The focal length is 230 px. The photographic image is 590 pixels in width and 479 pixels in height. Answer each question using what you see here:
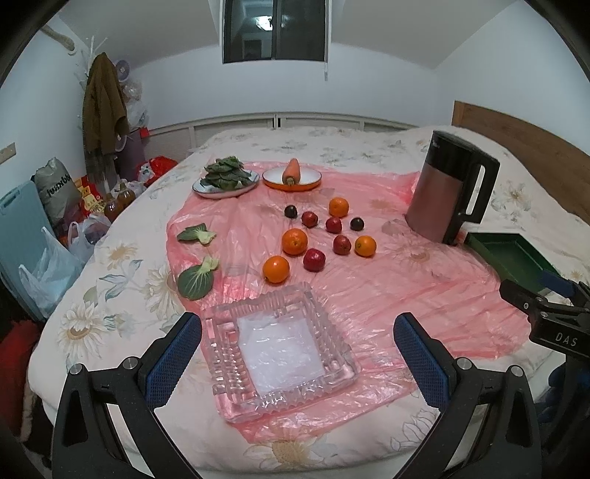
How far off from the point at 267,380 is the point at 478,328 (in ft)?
0.972

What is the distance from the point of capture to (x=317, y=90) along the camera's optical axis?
166.1cm

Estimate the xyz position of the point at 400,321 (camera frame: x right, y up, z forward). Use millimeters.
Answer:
(50, -35, 96)

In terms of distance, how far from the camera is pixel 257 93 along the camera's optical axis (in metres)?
1.641

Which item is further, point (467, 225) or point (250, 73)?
point (250, 73)

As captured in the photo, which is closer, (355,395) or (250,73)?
(355,395)

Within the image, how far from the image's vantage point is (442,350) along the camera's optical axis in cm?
6.8

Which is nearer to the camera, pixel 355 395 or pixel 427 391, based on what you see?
pixel 427 391

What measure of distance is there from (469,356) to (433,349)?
235 millimetres

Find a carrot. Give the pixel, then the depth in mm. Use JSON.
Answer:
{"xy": [292, 178], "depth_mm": 565}

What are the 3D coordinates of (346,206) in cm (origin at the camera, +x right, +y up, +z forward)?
(10.9, 9.2, 47.6)

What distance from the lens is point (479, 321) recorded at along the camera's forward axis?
0.790 feet

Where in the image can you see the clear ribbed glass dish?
(280, 350)

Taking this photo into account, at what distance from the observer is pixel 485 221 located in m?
0.508

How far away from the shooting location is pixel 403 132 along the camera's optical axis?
1261 millimetres

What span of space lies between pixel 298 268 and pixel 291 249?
0.036 m

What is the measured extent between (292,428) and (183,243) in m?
0.348

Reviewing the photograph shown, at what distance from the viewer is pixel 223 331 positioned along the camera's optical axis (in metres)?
0.260

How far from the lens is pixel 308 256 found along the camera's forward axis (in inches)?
13.78
